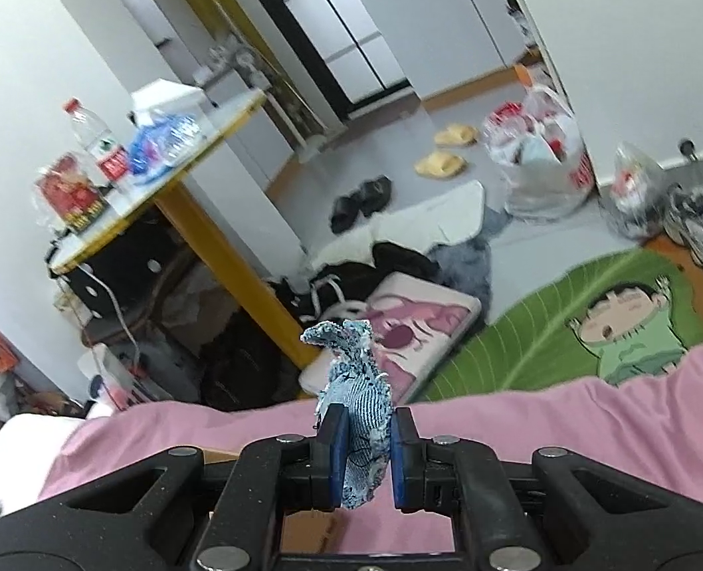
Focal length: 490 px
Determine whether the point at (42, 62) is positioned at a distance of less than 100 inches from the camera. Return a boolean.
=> True
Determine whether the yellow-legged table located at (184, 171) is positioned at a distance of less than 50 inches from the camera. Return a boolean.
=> True
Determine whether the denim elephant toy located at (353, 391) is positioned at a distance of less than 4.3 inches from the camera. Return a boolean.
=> False
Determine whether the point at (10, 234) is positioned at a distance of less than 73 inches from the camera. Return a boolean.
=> True
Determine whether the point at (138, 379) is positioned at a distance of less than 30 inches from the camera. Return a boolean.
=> False
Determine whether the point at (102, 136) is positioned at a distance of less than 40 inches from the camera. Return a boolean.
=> True
